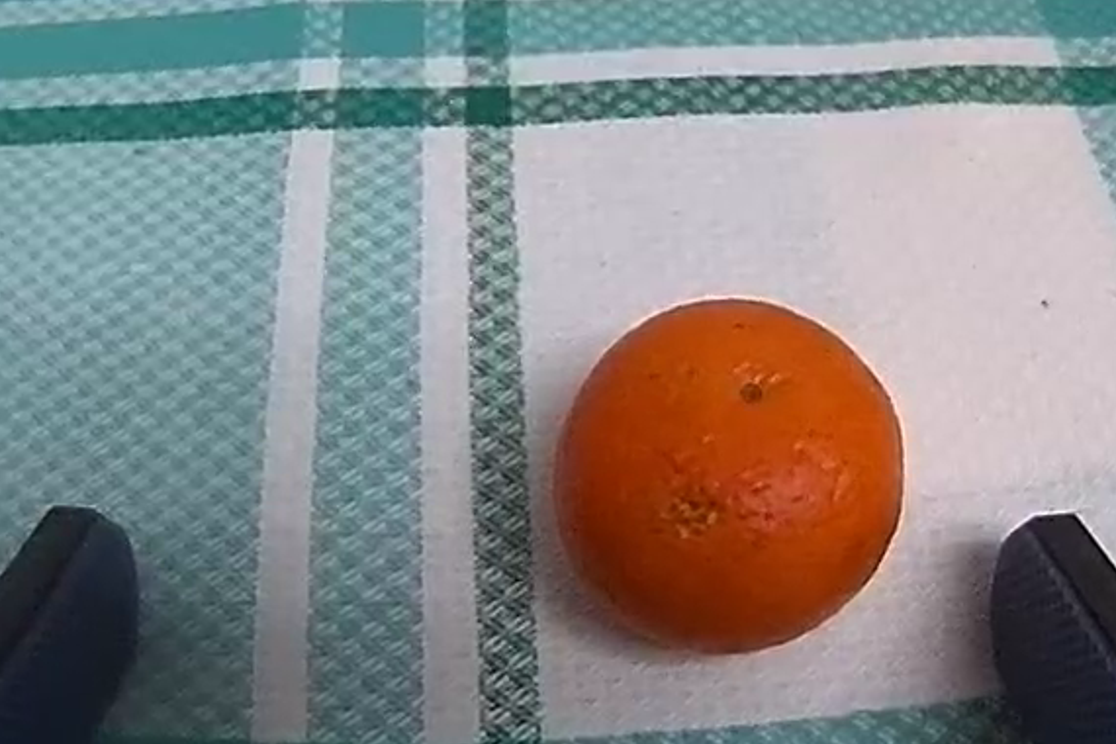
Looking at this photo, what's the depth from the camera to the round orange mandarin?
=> Estimated at 10.0 cm.
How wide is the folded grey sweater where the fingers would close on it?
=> No folded grey sweater in view, so I can't say.
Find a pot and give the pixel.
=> I can't answer that: there isn't a pot in the photo.
